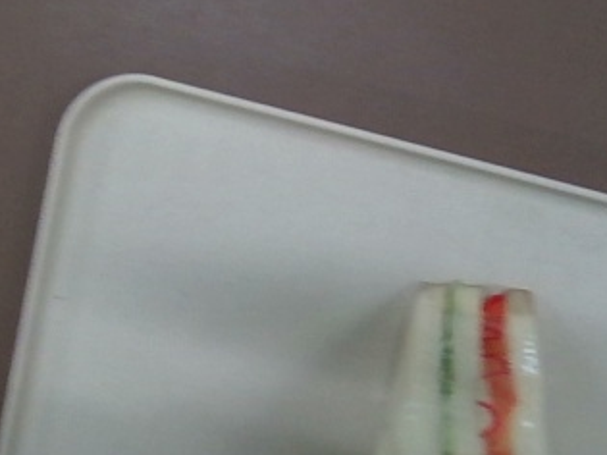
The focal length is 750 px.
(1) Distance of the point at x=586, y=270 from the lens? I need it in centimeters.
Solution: I'd estimate 32.2 cm.
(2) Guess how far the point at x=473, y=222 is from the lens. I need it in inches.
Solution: Depth: 12.6 in.
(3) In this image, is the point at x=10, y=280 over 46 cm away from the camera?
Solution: No.
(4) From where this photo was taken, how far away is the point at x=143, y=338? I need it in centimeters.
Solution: 32.8 cm from the camera.
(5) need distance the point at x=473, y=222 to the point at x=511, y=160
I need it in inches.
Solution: Best guess: 1.2 in.
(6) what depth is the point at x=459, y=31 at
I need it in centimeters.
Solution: It's about 31.1 cm away.
